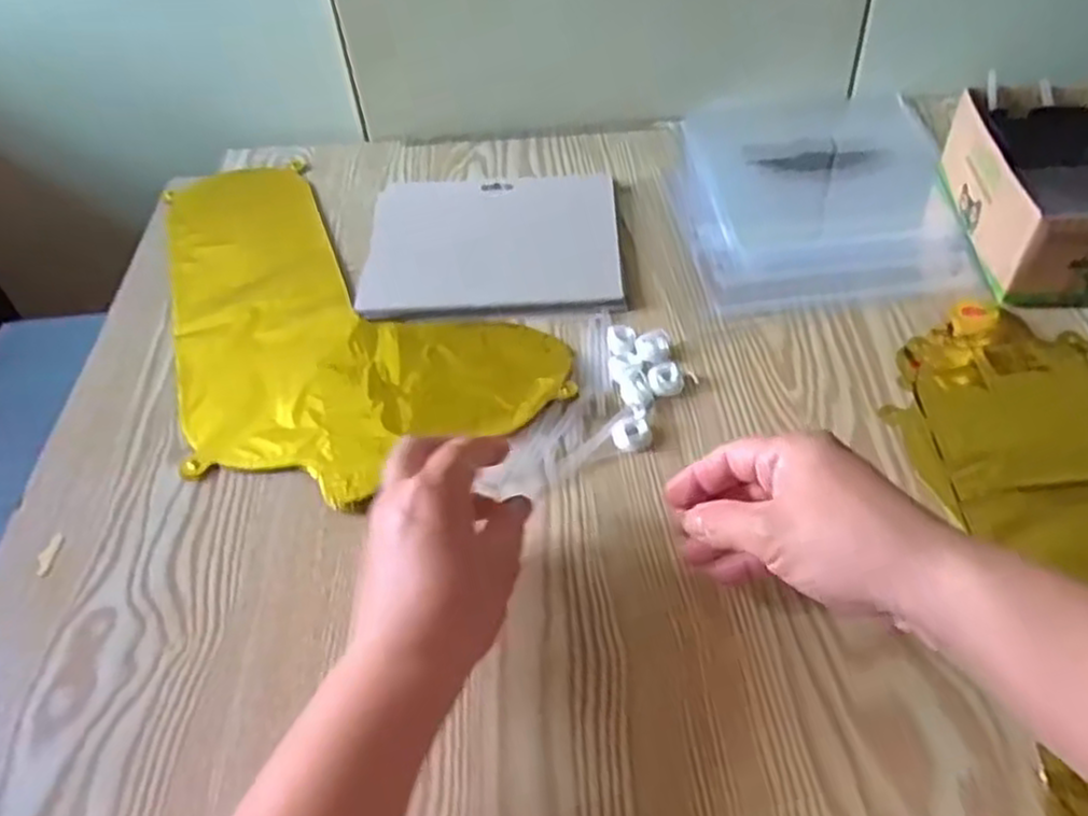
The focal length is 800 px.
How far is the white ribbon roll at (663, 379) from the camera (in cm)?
50.7
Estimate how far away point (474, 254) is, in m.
0.613
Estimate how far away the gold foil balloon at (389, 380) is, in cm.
59.3
